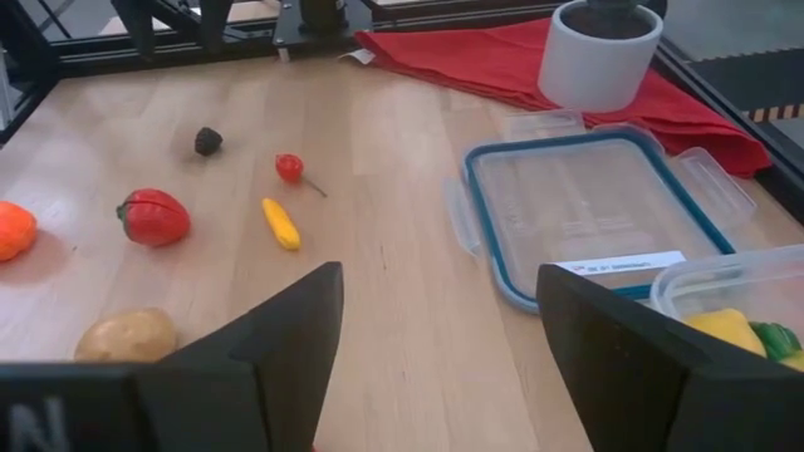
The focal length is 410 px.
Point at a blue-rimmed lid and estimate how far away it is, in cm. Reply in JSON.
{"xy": [587, 207], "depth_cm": 32.5}
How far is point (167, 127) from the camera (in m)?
0.444
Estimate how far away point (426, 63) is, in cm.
47.9
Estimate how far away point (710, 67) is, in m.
1.958
